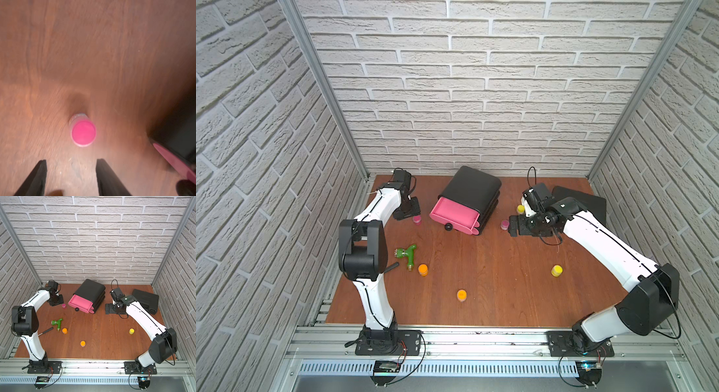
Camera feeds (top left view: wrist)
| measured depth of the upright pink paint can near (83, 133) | 14 cm. |
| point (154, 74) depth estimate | 20 cm. |
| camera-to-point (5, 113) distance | 13 cm. |
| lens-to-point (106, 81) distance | 17 cm. |
